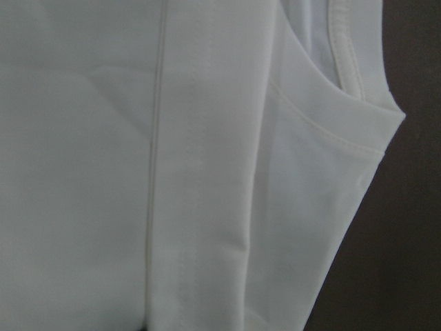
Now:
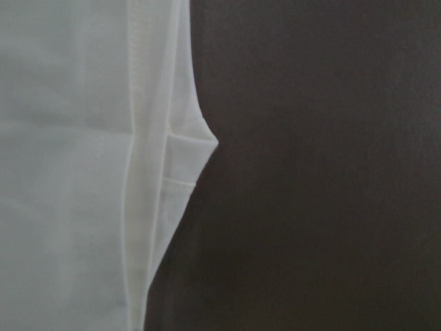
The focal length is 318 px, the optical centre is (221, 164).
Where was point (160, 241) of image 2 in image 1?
[353, 205]
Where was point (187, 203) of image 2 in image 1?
[375, 171]
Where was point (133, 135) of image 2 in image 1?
[336, 105]
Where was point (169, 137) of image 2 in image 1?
[364, 105]
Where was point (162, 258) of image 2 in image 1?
[353, 220]
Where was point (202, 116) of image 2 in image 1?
[390, 90]
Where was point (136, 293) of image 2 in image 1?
[332, 251]
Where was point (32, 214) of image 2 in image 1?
[255, 174]
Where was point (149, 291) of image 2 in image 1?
[341, 251]
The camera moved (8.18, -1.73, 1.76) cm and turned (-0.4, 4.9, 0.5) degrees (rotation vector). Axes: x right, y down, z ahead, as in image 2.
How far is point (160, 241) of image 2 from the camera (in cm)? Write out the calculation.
Same point in image 1: (353, 205)
Lens distortion: small
Corrected for the turn = (353, 205) rotated by (0.4, -4.9, -0.5) degrees = (322, 201)
Parallax in x = 322 - 160 = 162 px
Pixels from centre = 322 - 221 = 101 px
Depth = (focal length · move right - pixels from centre · move ahead) / parallax = (318 · 8.18 - 101 · 1.76) / 162 = (2601.24 - 177.76) / 162 = 2423.48 / 162 = 15.0 cm
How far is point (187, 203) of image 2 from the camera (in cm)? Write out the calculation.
Same point in image 1: (375, 171)
Lens distortion: small
Corrected for the turn = (375, 171) rotated by (0.4, -4.9, -0.5) degrees = (343, 167)
Parallax in x = 343 - 187 = 156 px
Pixels from centre = 343 - 221 = 122 px
Depth = (focal length · move right - pixels from centre · move ahead) / parallax = (318 · 8.18 - 122 · 1.76) / 156 = (2601.24 - 214.72) / 156 = 2386.52 / 156 = 15.3 cm
